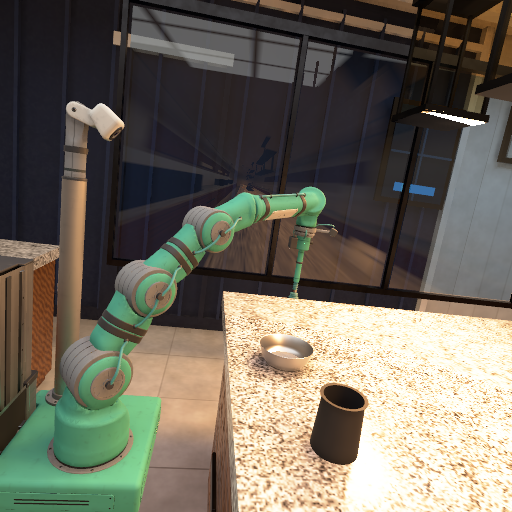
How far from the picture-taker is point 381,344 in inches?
58.22

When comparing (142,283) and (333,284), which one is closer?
(142,283)

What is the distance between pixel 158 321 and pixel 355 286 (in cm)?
198.7

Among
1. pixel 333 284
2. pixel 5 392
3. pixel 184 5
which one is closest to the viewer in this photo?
pixel 5 392

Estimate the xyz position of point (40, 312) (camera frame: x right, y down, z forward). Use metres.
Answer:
(-1.324, 0.347, 2.208)

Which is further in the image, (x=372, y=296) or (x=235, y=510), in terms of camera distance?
(x=372, y=296)

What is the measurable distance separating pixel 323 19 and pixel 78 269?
3282 mm

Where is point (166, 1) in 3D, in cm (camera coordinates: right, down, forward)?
(-50.7, -144.3, 203.7)

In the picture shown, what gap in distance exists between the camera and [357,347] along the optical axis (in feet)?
4.639

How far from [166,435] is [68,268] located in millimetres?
1600

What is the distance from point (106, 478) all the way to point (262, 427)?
1.144 feet

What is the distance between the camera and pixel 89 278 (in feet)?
11.297

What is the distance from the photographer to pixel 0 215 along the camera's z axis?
3.238m

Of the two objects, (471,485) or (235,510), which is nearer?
(235,510)

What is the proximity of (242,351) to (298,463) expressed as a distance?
0.505 metres

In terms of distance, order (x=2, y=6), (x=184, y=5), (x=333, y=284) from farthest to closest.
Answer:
(x=2, y=6) → (x=333, y=284) → (x=184, y=5)

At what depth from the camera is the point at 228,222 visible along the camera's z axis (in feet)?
2.789

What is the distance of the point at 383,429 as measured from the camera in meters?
0.925

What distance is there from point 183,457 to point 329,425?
1.473m

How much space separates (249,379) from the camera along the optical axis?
1069 millimetres

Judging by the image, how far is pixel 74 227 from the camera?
0.833m

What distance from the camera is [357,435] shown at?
784mm

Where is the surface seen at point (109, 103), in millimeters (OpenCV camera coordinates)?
(-1256, -1308, 3082)
